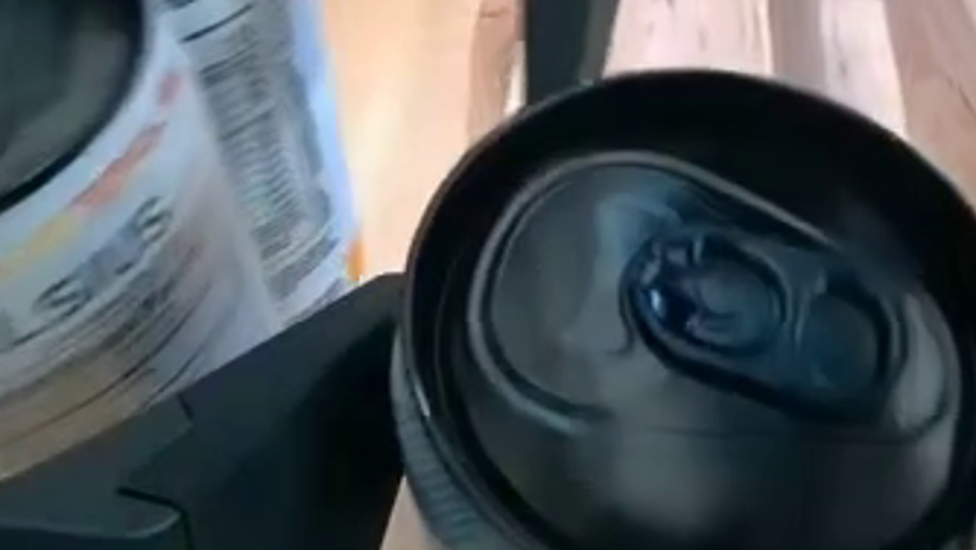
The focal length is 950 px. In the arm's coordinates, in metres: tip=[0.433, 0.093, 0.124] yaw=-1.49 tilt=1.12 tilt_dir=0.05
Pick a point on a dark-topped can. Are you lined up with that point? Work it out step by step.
Dark-topped can: at (714, 337)
Spot straight below the gripper: (703, 308)
Offset right in the picture ~ -0.003 m
Offset up in the picture ~ -0.016 m
Picture right, in the arm's axes = (cos(yaw), sin(yaw)) = (cos(-1.49), sin(-1.49)) = (0.081, -0.997)
Picture up, in the arm's axes = (-sin(yaw), cos(yaw)) = (0.997, 0.081)
Move = offset right * picture right + offset up * picture up = -0.003 * (0.081, -0.997) + (-0.016) * (0.997, 0.081) = (-0.016, 0.002) m
Goal = tip + move = (0.433, 0.093) + (-0.016, 0.002) = (0.417, 0.095) m
Length of the move = sqrt((-0.016)**2 + 0.002**2) = 0.016 m
Lined up (within 0.02 m)? 0.016 < 0.02, so yes
